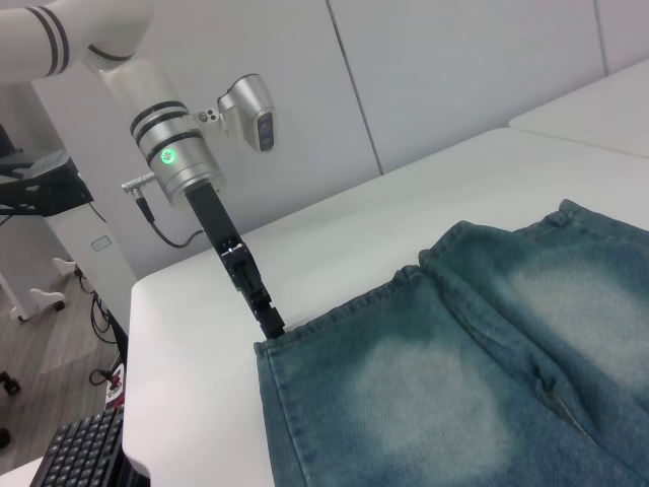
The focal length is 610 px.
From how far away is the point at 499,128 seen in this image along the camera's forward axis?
93.9 centimetres

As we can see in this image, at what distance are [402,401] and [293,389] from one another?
0.332ft

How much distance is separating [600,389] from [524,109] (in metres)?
0.679

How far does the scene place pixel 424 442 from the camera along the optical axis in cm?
40.5

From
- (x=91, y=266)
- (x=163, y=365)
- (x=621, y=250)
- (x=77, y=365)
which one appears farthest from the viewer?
(x=77, y=365)

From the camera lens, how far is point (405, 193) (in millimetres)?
828

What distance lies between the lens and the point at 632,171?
654mm

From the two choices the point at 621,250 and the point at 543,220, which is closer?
the point at 621,250

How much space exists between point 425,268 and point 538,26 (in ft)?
1.736

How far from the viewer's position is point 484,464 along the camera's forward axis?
0.372 metres

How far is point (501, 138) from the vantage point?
0.898 metres

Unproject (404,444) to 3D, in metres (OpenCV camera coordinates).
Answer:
(0.049, 0.132, 0.410)

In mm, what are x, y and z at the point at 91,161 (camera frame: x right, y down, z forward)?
(-316, -111, 819)

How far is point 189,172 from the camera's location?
0.519 m

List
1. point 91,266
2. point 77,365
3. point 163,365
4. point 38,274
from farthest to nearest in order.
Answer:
point 38,274 → point 77,365 → point 91,266 → point 163,365

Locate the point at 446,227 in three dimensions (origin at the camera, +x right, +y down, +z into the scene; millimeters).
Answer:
(130, -20, 688)

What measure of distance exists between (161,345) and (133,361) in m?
0.033

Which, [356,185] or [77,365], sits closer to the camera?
[356,185]

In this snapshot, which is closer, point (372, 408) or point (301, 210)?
point (372, 408)

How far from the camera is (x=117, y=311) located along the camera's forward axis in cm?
194.6

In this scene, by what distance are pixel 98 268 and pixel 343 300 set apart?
146.0 centimetres

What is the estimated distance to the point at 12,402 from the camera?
2.624m

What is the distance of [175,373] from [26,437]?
2059 millimetres
